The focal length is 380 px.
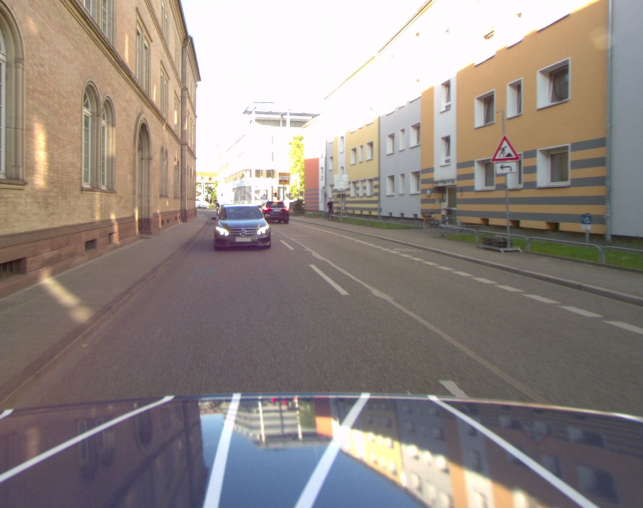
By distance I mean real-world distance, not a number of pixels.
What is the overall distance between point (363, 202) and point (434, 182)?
1016 centimetres

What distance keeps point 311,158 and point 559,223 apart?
39623 millimetres

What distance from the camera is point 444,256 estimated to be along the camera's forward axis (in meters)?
12.7

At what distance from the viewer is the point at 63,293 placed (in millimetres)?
5965

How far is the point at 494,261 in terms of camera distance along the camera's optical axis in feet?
38.8

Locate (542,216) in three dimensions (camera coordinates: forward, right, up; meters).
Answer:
(15.16, 7.32, 1.43)

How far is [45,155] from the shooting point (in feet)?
20.1

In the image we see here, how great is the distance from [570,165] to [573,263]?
171 inches

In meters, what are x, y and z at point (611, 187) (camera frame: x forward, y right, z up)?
(12.65, 7.86, 1.99)

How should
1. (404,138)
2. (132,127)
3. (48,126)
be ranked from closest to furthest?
(48,126) < (132,127) < (404,138)

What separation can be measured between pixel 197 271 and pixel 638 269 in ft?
32.1

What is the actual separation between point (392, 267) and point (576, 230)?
704 centimetres

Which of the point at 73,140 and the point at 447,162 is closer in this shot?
the point at 73,140

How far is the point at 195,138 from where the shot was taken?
34.1 metres

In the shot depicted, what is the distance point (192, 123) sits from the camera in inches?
1229

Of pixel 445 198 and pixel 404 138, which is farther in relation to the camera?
pixel 404 138

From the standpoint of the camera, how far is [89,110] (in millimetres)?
8607

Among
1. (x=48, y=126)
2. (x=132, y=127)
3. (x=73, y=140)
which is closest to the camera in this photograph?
(x=48, y=126)

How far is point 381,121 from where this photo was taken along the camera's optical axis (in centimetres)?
2770

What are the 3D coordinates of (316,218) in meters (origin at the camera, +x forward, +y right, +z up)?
(35.60, -0.79, 3.29)

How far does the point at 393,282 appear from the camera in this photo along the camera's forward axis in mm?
8391

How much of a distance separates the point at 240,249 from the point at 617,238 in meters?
10.5

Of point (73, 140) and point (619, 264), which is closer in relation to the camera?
point (73, 140)
